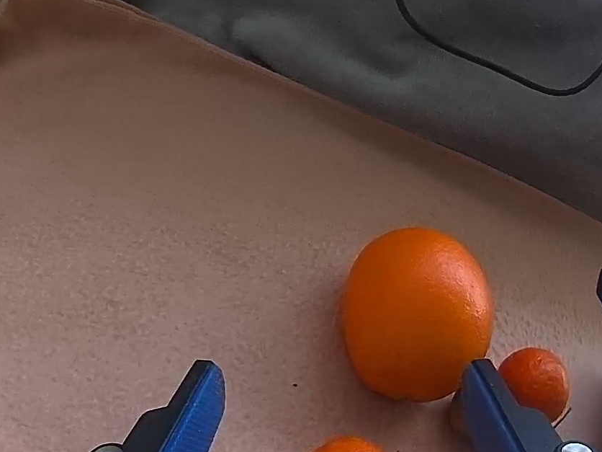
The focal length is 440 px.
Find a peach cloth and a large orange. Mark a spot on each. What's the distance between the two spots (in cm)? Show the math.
Peach cloth: pixel (127, 204), depth ≈ 18.1 cm
Large orange: pixel (415, 301), depth ≈ 16.1 cm
Gap across the image ≈ 13.0 cm
Depth gap = 18.1 - 16.1 = 2.0 cm
Distance = √(gap across the image² + depth gap²) = √(13.0² + 2.0²) = 13.2 cm
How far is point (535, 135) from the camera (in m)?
0.270
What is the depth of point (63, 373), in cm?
12.9
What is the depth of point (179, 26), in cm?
24.4
